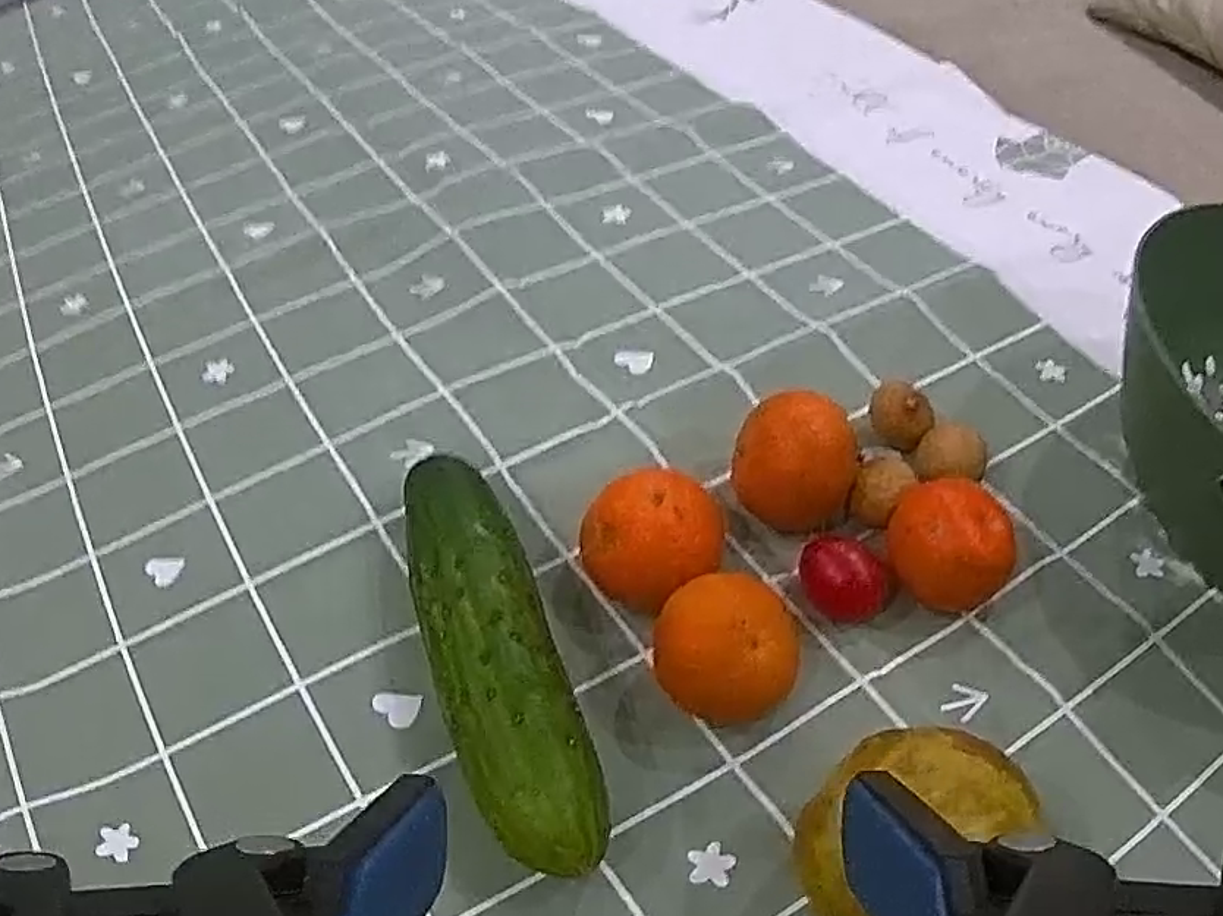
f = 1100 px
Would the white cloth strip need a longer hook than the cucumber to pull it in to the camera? Yes
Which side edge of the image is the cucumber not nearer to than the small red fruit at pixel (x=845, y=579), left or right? Right
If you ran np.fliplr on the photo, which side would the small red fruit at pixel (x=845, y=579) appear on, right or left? Left
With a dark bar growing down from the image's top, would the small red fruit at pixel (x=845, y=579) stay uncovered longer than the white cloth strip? Yes
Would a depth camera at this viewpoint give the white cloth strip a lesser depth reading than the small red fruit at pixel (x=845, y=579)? No
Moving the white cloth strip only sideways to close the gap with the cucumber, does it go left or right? Left
